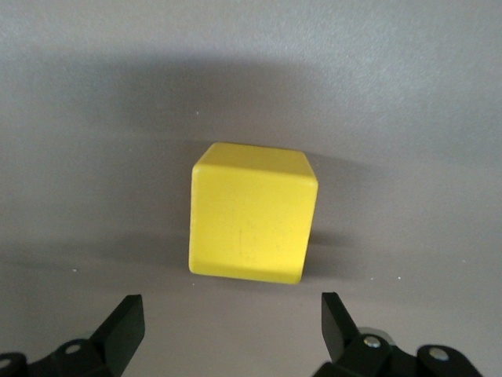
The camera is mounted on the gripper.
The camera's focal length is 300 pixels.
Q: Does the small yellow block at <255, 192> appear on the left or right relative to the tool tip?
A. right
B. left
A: A
